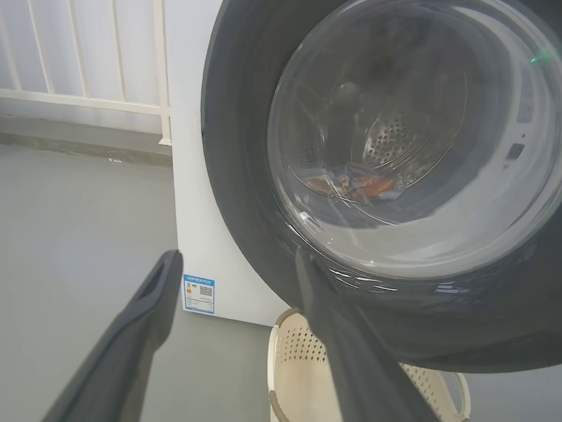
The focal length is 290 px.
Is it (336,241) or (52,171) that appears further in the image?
(52,171)

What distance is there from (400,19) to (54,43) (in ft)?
3.989

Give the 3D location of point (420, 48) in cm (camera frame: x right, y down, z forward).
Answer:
(17.9, -20.9, 37.6)

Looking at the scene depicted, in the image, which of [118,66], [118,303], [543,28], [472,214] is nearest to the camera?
[543,28]

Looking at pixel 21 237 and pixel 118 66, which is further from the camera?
pixel 118 66

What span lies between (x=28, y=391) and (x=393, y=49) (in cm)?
78.1

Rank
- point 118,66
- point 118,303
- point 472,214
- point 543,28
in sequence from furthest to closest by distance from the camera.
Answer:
1. point 118,66
2. point 118,303
3. point 472,214
4. point 543,28

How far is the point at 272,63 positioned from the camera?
1.152 ft

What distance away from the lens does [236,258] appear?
52.4 centimetres

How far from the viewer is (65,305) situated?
0.588 meters

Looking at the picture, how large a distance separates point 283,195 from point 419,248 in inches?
9.51

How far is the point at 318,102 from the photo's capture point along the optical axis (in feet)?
1.381

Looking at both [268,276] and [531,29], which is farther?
[268,276]

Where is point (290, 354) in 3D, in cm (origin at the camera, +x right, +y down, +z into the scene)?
(1.7, 26.8, 54.3)

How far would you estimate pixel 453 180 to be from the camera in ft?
1.471

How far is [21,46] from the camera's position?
3.045 ft

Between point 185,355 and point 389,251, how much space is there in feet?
1.403

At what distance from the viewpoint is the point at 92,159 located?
45.28 inches

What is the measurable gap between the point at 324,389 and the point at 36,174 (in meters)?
1.248

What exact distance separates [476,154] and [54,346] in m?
0.801

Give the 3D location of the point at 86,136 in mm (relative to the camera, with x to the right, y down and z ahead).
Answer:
(-835, -320, 1129)

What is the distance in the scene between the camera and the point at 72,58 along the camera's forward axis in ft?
3.171

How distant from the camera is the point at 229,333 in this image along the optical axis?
23.85 inches
